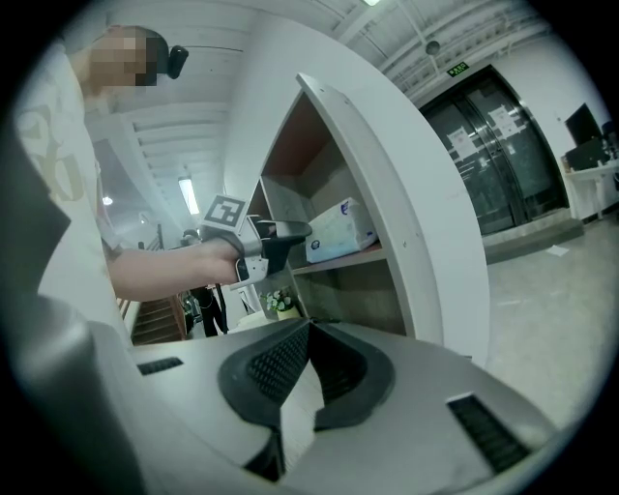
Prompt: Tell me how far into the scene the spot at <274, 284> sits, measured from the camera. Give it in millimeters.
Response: approx. 905 mm

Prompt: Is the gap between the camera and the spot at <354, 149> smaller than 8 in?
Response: yep

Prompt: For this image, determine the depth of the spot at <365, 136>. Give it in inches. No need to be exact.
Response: approx. 8 in

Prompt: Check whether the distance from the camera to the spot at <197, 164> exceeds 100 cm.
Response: yep

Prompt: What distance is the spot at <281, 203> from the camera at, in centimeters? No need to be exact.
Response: approx. 39 cm

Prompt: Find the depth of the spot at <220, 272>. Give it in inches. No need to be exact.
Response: approx. 8 in

